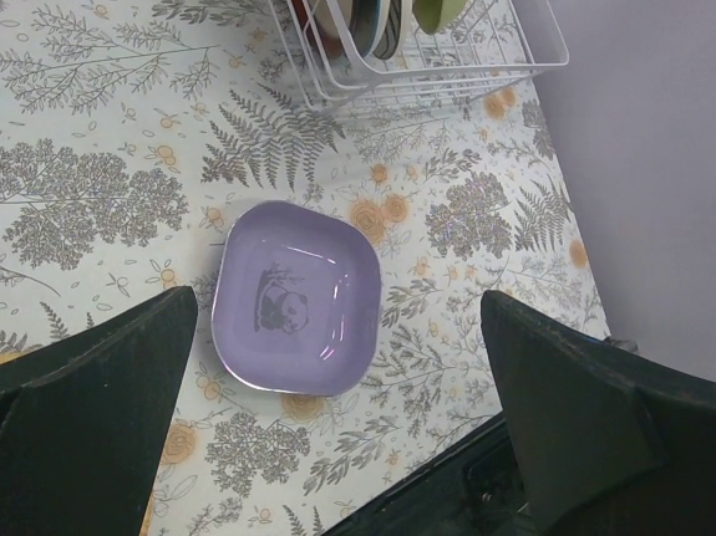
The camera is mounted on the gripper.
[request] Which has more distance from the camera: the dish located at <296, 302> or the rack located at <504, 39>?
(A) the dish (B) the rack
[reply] B
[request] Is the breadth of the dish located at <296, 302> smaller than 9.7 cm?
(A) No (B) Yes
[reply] A
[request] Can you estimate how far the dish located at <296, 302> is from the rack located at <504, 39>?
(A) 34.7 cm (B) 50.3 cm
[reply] B
